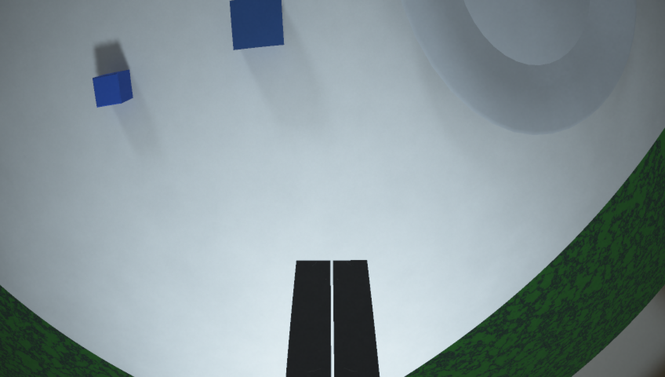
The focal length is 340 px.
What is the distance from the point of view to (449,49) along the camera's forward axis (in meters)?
0.19

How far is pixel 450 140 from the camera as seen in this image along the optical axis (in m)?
0.24

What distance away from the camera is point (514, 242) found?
29.2 centimetres

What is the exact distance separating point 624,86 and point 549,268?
190.2cm

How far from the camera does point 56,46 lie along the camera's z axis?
163 millimetres

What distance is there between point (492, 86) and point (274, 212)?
17.9 centimetres

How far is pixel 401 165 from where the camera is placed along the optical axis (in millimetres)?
239

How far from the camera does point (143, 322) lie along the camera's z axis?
10.74 inches

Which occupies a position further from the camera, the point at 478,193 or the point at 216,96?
the point at 478,193

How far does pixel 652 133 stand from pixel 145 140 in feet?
1.68

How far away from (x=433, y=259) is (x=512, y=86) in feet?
0.52

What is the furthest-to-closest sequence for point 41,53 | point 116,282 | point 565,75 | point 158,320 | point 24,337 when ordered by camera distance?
1. point 24,337
2. point 158,320
3. point 116,282
4. point 565,75
5. point 41,53

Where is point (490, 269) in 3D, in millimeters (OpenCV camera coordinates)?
(157, 80, 302)

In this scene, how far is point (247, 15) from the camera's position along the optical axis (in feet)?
0.52

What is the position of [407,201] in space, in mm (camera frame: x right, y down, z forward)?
(57, 10, 253)

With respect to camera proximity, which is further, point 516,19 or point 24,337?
point 24,337

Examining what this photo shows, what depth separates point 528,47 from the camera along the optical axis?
20.7cm
